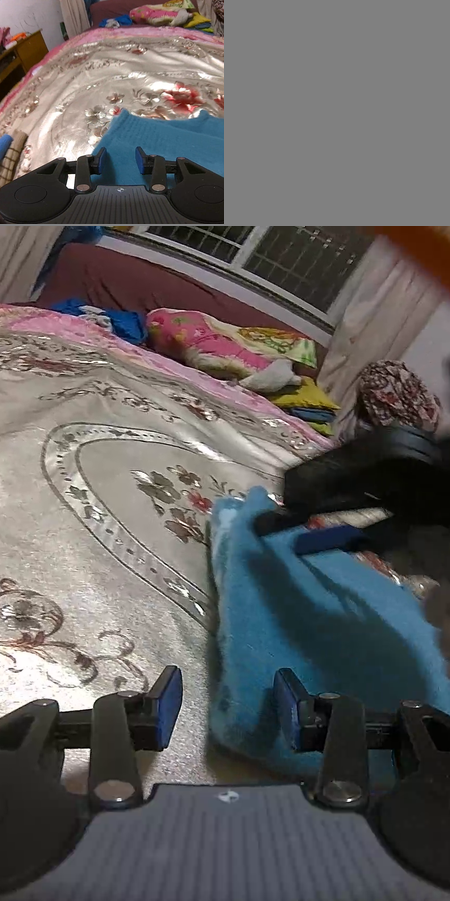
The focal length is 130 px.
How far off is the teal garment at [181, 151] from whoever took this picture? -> 155 millimetres
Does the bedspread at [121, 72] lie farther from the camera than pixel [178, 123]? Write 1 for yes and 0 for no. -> 1
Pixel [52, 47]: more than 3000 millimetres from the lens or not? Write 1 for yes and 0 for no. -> 0
